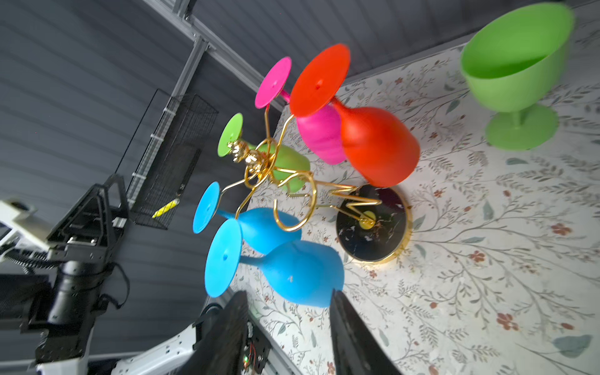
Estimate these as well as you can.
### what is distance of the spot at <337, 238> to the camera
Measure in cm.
49.2

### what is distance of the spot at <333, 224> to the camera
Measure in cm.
51.6

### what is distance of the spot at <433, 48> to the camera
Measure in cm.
47.9

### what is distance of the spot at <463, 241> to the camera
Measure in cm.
32.4

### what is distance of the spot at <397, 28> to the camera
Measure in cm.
49.7

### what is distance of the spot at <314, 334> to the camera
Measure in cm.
45.1

